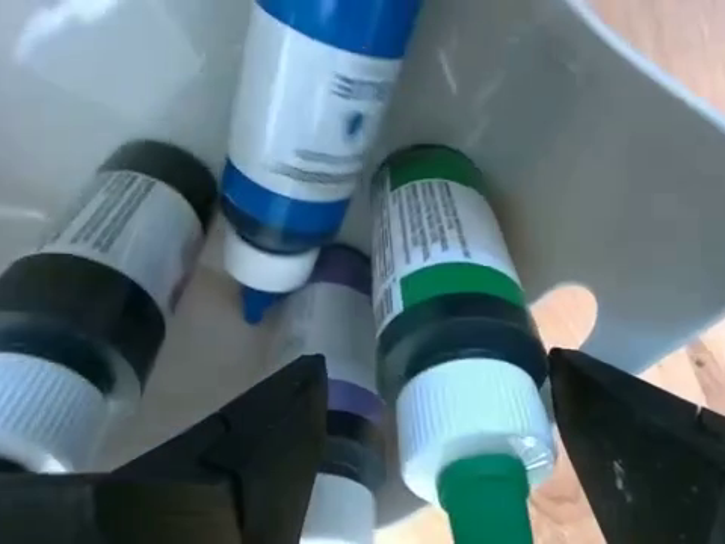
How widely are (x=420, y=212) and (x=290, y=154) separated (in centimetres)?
3.2

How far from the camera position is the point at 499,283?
0.094m

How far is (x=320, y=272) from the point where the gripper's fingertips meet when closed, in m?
0.052

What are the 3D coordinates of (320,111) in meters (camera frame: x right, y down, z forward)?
(-0.009, -0.034, 0.104)

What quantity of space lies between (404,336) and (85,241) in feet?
0.234

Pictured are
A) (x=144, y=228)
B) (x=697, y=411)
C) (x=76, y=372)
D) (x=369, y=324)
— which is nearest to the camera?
(x=697, y=411)

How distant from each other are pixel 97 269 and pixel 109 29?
78 millimetres

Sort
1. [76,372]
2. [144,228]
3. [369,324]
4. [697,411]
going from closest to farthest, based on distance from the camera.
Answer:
[697,411], [76,372], [144,228], [369,324]

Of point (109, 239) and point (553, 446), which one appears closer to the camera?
point (553, 446)

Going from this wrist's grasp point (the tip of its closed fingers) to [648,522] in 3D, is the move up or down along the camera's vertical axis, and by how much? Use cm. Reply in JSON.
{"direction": "down", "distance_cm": 1.7}

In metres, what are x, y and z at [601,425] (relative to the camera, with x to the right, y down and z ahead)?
(0.042, 0.027, 0.082)

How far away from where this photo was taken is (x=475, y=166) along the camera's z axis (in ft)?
0.452

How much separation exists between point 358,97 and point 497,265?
46 millimetres

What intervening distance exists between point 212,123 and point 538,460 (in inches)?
4.97

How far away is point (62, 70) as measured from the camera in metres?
0.148

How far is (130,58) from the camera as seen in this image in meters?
0.143

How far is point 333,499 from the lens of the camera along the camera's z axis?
11.0 centimetres

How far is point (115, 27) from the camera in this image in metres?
0.139

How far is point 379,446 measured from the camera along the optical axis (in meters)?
0.120

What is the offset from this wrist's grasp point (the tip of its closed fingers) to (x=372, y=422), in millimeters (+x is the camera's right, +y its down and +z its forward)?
(-14, 17, 12)

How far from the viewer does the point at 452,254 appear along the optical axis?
0.325ft

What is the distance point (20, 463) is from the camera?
0.258 feet

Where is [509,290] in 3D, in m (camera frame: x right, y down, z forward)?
(0.029, 0.004, 0.094)

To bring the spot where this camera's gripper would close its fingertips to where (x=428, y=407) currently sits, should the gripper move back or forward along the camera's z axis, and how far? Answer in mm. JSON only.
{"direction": "back", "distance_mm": 31}

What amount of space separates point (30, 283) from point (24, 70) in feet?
0.292

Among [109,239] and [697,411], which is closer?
[697,411]
